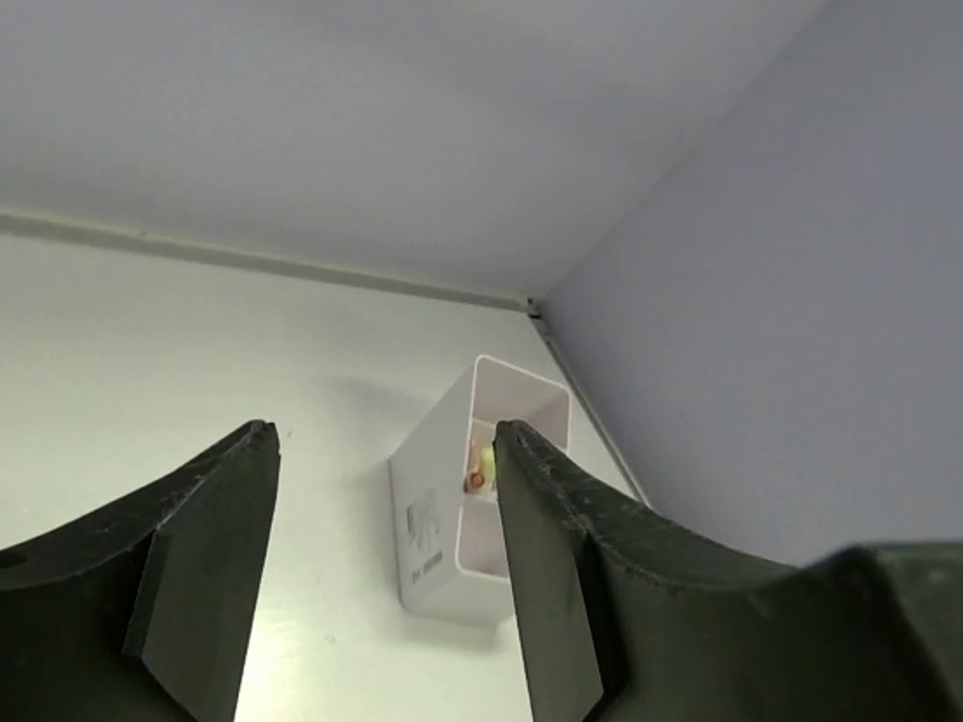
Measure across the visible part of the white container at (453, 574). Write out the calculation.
True span: about 19.6 cm
Edges: (425, 614), (508, 364)
Apparent span = sqrt((508 - 425)^2 + (614 - 364)^2) = 263 px
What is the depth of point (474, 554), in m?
0.524
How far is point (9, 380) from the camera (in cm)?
44.5
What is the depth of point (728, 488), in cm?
74.1
